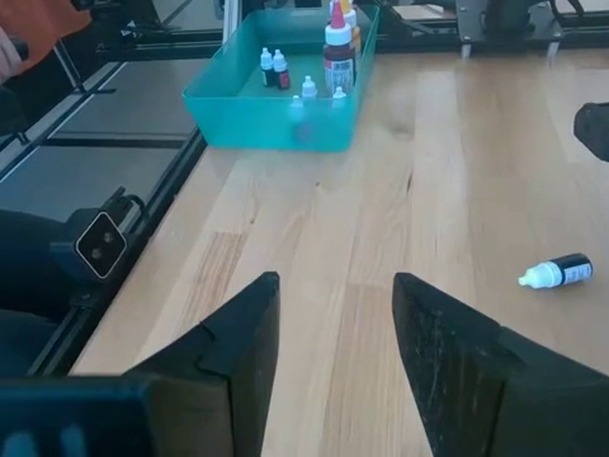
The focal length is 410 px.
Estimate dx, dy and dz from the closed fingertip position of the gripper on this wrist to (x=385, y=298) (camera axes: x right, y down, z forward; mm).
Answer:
(50, 34, 198)

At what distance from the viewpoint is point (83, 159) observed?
2.008 m

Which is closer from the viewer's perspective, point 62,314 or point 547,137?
point 62,314

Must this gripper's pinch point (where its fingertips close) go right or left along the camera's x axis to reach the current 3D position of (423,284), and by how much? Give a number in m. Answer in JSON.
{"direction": "right", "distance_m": 0.018}

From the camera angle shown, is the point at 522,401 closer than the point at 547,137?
Yes

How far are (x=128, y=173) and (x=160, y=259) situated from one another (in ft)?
5.529

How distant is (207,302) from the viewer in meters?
0.323

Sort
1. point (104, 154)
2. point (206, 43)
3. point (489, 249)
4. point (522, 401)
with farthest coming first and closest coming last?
point (104, 154) → point (206, 43) → point (489, 249) → point (522, 401)

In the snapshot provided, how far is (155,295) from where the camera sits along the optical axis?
13.19 inches

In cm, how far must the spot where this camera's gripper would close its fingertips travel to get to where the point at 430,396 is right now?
3.4

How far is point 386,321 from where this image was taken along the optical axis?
0.962 ft

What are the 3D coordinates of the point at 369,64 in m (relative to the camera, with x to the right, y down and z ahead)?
(0.085, -0.213, 0.533)

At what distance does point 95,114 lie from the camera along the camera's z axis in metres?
2.339

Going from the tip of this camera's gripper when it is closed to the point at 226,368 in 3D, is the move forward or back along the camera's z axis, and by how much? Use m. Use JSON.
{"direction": "back", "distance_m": 0.049}

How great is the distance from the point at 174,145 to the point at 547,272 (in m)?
1.946

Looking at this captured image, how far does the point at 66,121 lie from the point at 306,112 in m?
2.412

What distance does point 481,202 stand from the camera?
365 mm

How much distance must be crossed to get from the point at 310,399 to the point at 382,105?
36.1 centimetres

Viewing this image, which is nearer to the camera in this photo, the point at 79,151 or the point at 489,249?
the point at 489,249

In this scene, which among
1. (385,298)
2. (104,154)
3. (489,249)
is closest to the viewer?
(385,298)

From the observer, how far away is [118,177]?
186.4cm

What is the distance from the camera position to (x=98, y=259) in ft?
1.075

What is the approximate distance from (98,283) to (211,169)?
0.558 ft

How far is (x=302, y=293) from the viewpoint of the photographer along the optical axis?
0.319 m

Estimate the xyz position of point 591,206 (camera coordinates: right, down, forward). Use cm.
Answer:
(24.3, -1.9, 34.7)

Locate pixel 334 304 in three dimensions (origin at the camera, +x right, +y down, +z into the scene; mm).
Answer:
(22, 56, 309)

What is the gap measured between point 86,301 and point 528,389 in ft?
1.131
